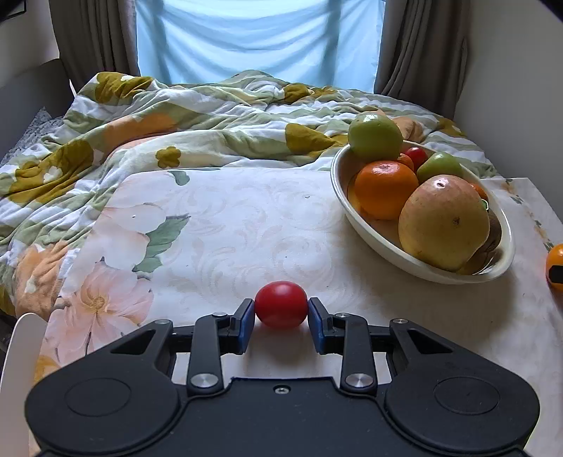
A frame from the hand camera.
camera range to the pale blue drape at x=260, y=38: 1.003 metres
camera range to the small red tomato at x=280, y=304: 0.137 metres
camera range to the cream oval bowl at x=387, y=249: 0.163 metres
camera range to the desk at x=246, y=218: 0.219 metres
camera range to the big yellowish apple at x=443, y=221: 0.138 metres
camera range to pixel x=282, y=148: 0.601 metres
